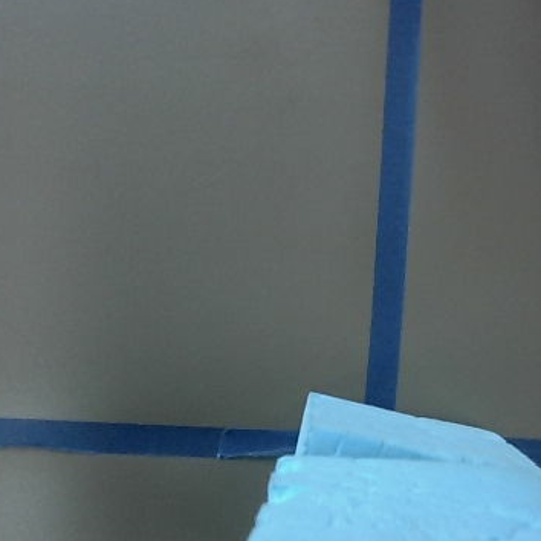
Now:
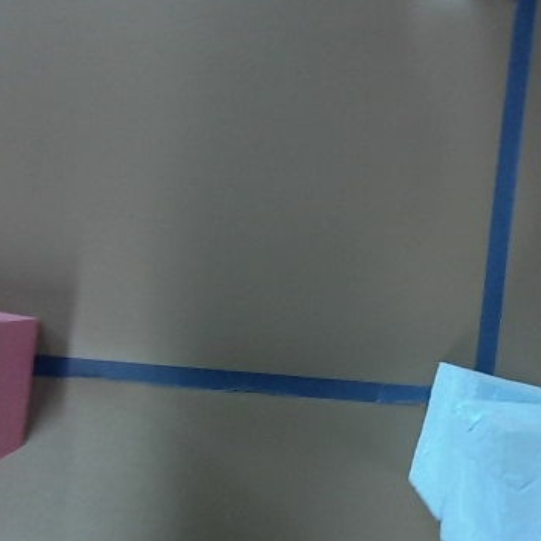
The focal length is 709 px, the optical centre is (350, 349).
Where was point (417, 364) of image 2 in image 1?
[279, 397]
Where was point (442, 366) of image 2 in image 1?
[312, 398]
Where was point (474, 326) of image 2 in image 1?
[360, 337]
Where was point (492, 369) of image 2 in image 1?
[392, 398]
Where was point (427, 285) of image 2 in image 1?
[284, 278]
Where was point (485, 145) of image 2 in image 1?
[361, 67]
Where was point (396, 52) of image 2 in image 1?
out of view
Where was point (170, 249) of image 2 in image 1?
out of view
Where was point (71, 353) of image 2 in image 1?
out of view
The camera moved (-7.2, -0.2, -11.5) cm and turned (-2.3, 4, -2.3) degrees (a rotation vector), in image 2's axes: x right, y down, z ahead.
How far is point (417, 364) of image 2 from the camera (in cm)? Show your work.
Same point in image 1: (279, 397)
Lens distortion: small
Without the rotation = (279, 397) rotated by (2.3, -4, 2.3) degrees = (227, 365)
Shift in x = 227 − 417 = -190 px
Pixels from centre = 227 − 350 = -123 px
Depth = (focal length × move right − pixels from centre × move ahead) ÷ shift = (709 × (-7.2) − (-123) × (-11.5)) ÷ (-190) = (-5104.8 − 1414.5) ÷ (-190) = -6519.3 ÷ (-190) = 34.3 cm
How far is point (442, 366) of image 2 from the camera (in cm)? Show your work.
Same point in image 1: (312, 398)
Lens distortion: small
Without the rotation = (312, 398) rotated by (2.3, -4, 2.3) degrees = (261, 367)
Shift in x = 261 − 442 = -181 px
Pixels from centre = 261 − 350 = -89 px
Depth = (focal length × move right − pixels from centre × move ahead) ÷ shift = (709 × (-7.2) − (-89) × (-11.5)) ÷ (-181) = (-5104.8 − 1023.5) ÷ (-181) = -6128.3 ÷ (-181) = 33.9 cm
